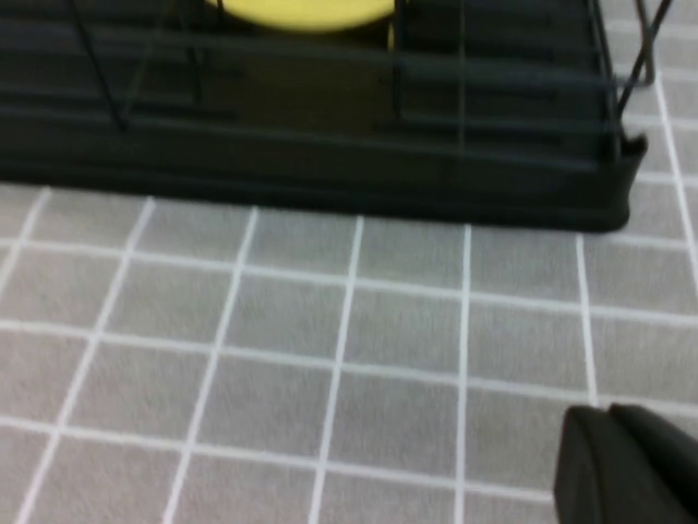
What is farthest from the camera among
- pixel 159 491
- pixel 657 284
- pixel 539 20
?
pixel 539 20

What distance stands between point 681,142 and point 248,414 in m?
0.249

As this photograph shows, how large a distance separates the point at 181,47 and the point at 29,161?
0.299ft

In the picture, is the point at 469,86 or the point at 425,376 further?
the point at 469,86

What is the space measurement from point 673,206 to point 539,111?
0.076m

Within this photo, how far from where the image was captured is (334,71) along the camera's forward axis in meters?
0.330

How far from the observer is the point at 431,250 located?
29.2cm

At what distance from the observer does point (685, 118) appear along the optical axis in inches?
13.43

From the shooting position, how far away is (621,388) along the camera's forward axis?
0.257 meters

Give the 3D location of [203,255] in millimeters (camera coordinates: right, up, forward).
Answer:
(-63, 9, 288)

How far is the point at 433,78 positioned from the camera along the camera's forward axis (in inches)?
12.86

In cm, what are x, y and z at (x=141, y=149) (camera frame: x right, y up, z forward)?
(-9.4, 5.8, 30.3)

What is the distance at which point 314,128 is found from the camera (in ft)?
1.016

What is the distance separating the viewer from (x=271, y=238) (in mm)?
294

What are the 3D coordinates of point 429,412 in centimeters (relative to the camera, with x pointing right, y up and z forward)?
(3.1, -5.1, 25.0)

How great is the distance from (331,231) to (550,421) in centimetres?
12.1

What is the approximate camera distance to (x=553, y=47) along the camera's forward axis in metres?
0.339

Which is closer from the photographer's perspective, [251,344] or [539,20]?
[251,344]

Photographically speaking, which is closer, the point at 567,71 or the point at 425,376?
the point at 425,376

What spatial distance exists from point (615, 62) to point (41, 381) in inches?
12.74

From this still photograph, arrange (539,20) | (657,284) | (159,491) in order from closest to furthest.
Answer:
1. (159,491)
2. (657,284)
3. (539,20)

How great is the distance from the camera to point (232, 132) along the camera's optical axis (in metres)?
0.304

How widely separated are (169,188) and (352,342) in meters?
0.112
